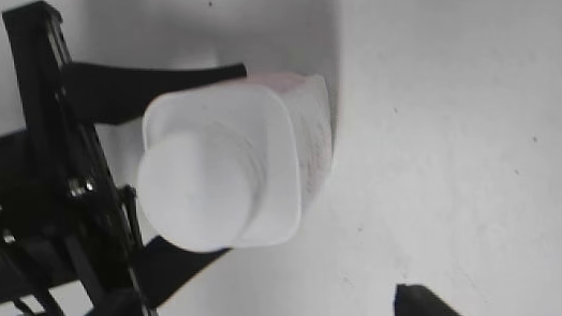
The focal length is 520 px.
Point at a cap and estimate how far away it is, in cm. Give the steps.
Location: (196, 193)
Opposite edges: (186, 131), (216, 249)
Size in the image = √((216 − 186)² + (249 − 131)²) = 122 px
Real size ≈ 3.8 cm
Depth = focal length × real size / size in the image = 520 × 3.8 / 122 = 16.2 cm
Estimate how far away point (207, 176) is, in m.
0.16
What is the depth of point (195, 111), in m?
0.18
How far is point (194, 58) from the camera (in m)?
0.27
